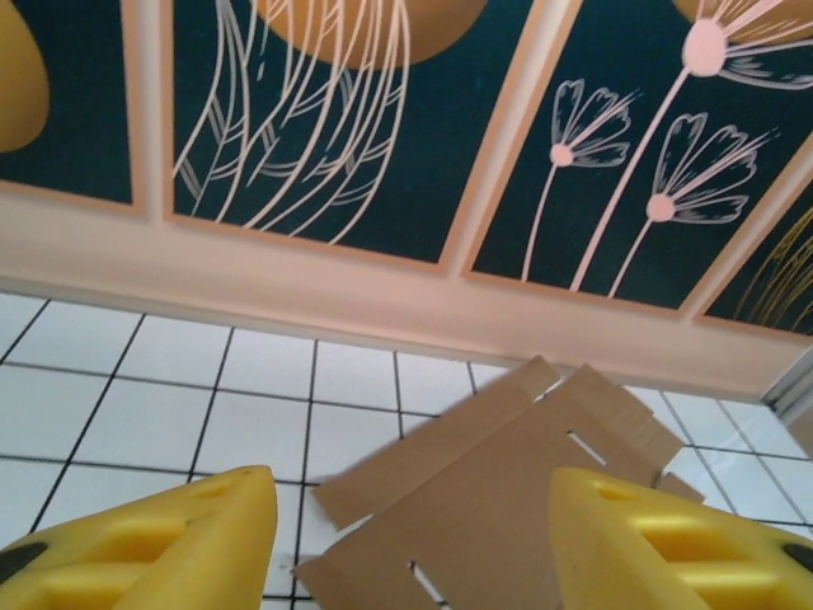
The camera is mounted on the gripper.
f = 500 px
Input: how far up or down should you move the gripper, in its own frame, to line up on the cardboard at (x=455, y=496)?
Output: down: 317 millimeters
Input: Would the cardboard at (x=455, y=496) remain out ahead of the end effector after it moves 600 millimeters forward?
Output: no
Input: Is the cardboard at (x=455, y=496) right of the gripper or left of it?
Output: right
